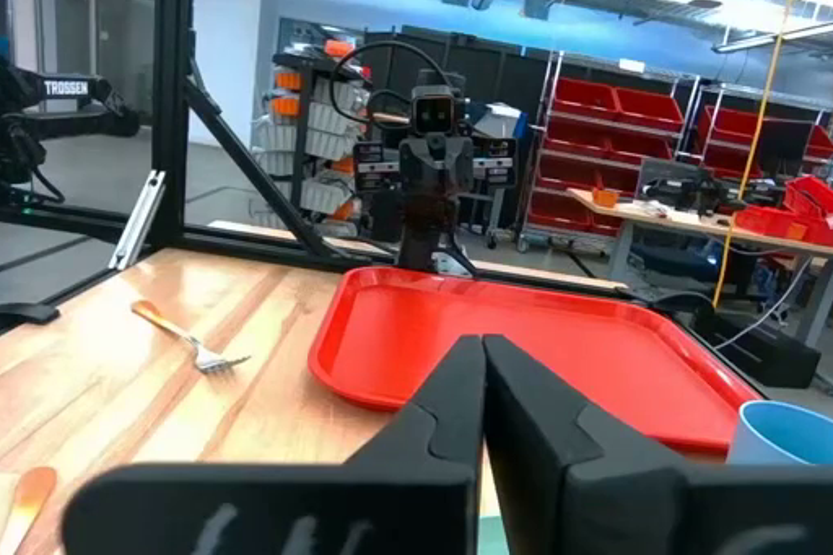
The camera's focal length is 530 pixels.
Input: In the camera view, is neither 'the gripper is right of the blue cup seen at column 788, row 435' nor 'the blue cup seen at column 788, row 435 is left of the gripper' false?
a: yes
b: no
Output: b
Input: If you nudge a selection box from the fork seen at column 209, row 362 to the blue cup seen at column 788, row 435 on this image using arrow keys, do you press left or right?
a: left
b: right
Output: b
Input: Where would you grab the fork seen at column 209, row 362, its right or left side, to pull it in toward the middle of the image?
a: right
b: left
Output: a
